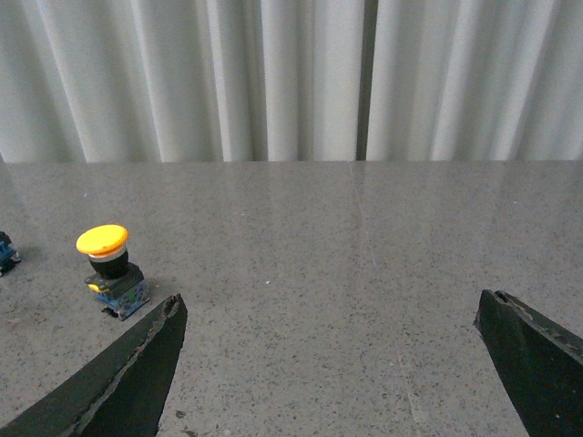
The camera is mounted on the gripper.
Say how far the tool tip is from the yellow cap located at (104, 240). Answer in a sentence. The yellow cap located at (104, 240) sits 0.241 meters from the gripper's fingertips.
